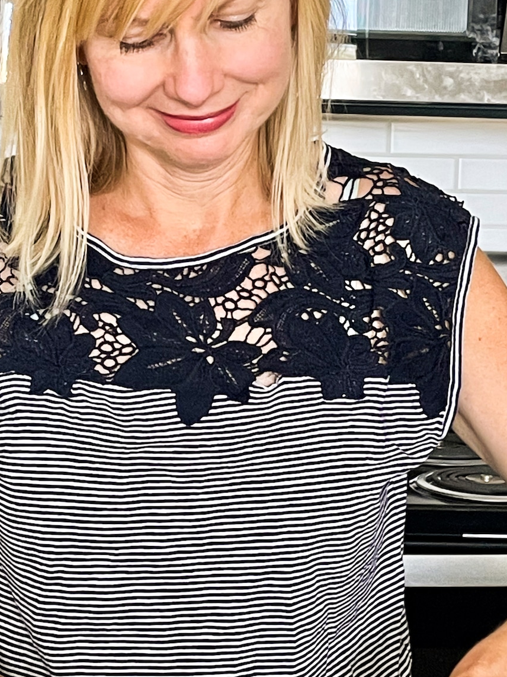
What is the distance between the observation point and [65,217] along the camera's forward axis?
118 cm

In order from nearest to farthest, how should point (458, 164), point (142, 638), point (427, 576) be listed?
1. point (142, 638)
2. point (427, 576)
3. point (458, 164)

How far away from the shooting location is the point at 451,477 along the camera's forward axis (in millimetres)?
1979

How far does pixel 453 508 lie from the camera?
1780 mm

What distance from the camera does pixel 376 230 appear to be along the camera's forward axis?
47.4 inches

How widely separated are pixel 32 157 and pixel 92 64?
0.13 meters

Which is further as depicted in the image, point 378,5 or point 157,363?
point 378,5

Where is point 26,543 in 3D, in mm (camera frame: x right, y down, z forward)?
(-209, 189, 1115)

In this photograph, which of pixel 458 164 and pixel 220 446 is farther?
pixel 458 164

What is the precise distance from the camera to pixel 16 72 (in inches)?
46.9

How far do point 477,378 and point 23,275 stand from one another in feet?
1.46

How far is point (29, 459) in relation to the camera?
1.11 meters

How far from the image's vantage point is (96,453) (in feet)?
3.63

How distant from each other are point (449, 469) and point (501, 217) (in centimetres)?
62

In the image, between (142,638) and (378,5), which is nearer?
(142,638)

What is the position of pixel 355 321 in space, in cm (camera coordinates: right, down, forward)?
(10, -2, 118)

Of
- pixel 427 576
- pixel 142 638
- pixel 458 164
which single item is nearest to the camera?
pixel 142 638

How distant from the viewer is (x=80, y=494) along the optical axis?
1104 millimetres

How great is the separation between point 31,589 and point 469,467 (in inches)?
43.9

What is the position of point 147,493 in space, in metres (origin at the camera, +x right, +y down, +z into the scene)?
(-0.10, 0.14, 1.10)

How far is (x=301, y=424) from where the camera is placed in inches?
44.4

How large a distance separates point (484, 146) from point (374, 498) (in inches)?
55.6

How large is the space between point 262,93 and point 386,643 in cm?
53
